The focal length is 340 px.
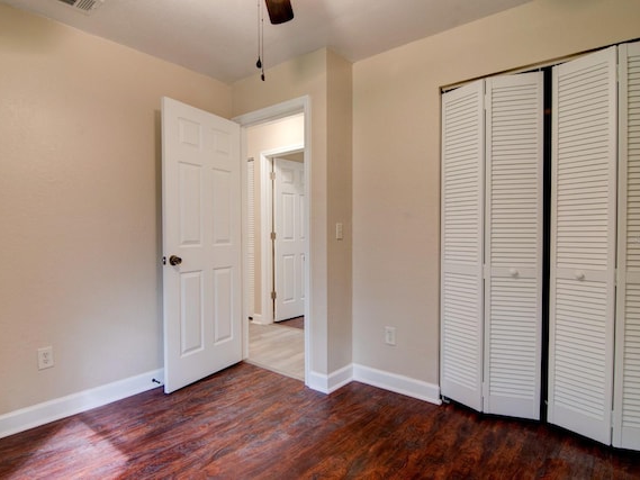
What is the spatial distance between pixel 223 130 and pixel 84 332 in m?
1.75

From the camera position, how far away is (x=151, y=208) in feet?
8.26

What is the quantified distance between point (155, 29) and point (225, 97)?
2.89ft

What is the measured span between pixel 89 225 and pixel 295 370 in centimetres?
184

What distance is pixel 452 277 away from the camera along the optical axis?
222 centimetres

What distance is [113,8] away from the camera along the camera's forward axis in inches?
76.8

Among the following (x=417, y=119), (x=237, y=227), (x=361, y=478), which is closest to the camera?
(x=361, y=478)

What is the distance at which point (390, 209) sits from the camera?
248 centimetres

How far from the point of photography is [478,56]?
212 centimetres

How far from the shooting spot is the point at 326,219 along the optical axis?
2442 millimetres

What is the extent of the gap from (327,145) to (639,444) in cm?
237

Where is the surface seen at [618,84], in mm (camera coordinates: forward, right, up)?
(1697, 1461, 761)

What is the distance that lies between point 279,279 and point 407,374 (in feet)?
7.66

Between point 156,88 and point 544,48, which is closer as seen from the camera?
point 544,48

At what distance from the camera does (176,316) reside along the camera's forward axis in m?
2.42

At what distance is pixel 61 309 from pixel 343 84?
2.42 metres

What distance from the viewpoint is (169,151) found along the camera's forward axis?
2372mm

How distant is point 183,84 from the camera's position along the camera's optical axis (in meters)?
2.72

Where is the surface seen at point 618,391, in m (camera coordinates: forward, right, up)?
(1.72, 1.48, -0.76)

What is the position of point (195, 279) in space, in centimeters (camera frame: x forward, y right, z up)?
(256, -93, -29)

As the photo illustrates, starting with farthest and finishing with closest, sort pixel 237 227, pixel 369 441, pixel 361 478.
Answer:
1. pixel 237 227
2. pixel 369 441
3. pixel 361 478

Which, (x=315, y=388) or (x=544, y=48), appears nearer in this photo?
(x=544, y=48)

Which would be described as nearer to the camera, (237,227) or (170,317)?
(170,317)
